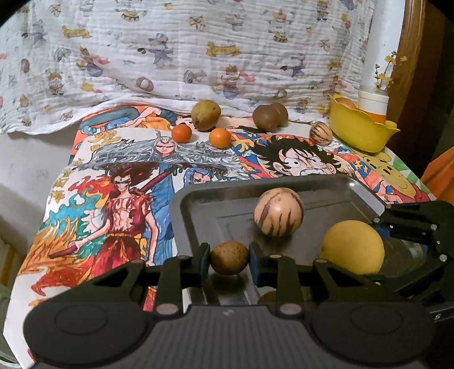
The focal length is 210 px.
- Which way, up or down in the image, would the yellow bowl at pixel [355, 127] have to slide to end up at the striped fruit at pixel [279, 212]?
- down
- As the image shows it, is the patterned white cloth at pixel [81, 72] left or right of the yellow bowl at pixel [355, 127]?
- left
- With respect to the picture, does the striped fruit at pixel [279, 212] head down or up to reach the patterned white cloth at pixel [81, 72]?
- up
- Compared with the patterned white cloth at pixel [81, 72], which side is the striped fruit at pixel [279, 212] on in the image, left or right?
- right
- Is the striped fruit at pixel [279, 212] too wide for a parallel gripper with a 30 mm stroke? Answer yes or no.
- yes
- Seen from the camera, does the yellow bowl at pixel [355, 127] have to move closer or farther to get over to the striped fruit at pixel [279, 212]?
- closer
- To reach the patterned white cloth at pixel [81, 72], which is stationary, would the striped fruit at pixel [279, 212] move closer to the camera or farther from the camera?
- farther
